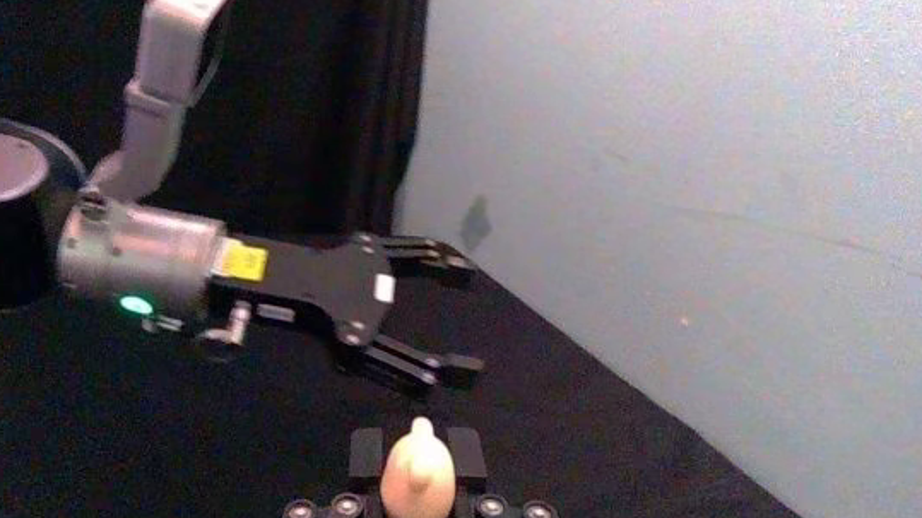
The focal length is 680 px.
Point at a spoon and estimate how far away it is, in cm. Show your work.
Position in the image: (416, 476)
Edge pixels: (382, 476), (455, 476)
Span in the image = 455 - 382 = 73 px
Real span ≈ 1.5 cm
Depth = focal length × real span / span in the image = 680 × 1.5 / 73 = 14.0 cm
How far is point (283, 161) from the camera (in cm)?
99.4
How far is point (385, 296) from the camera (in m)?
0.363
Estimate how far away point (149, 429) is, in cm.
45.5
